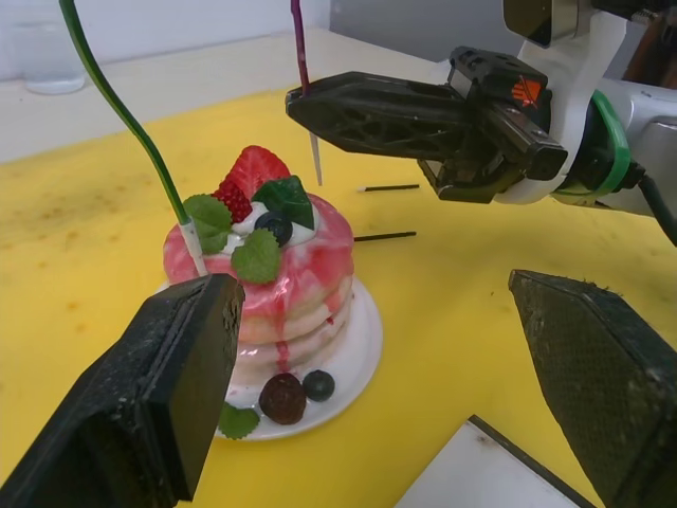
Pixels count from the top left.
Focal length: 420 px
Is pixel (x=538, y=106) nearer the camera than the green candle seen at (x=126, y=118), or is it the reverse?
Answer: the green candle seen at (x=126, y=118)
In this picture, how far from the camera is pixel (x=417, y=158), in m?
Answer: 0.182 m
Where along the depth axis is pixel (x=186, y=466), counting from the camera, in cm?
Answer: 6.4 cm
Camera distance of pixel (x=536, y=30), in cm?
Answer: 16.3 cm
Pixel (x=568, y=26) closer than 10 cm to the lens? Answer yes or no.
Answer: no
